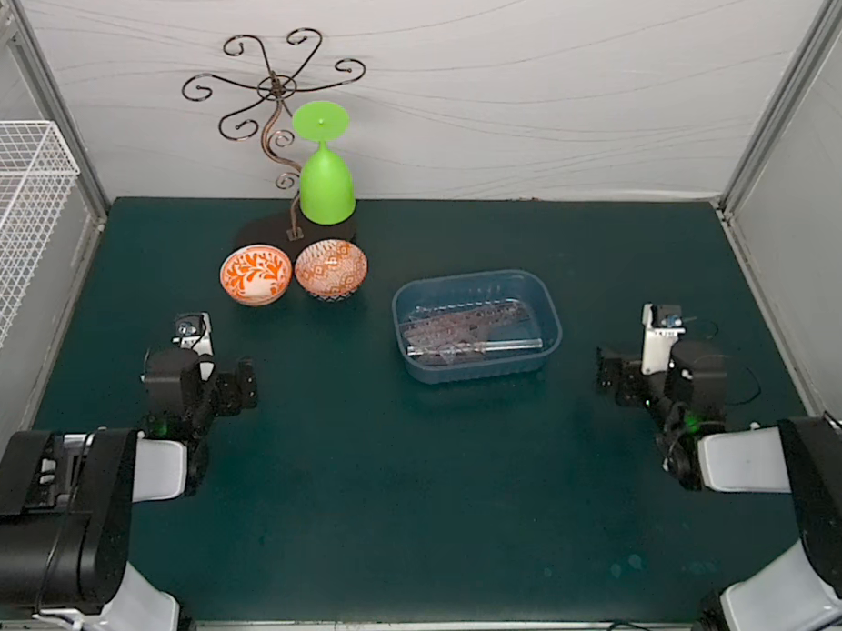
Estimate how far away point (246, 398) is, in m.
0.902
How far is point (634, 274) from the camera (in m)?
1.139
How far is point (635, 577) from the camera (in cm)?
83.2
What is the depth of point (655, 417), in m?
0.821
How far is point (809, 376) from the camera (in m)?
1.066
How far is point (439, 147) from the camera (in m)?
1.188
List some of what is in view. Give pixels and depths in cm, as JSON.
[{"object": "clear stencil ruler narrow", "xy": [427, 324], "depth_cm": 105.0}, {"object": "green plastic goblet", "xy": [326, 197], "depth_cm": 95.5}, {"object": "brown metal cup stand", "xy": [238, 128], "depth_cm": 87.3}]
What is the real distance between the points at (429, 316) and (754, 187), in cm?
65.7
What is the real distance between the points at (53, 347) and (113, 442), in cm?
68.0
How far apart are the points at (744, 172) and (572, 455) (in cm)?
63.2
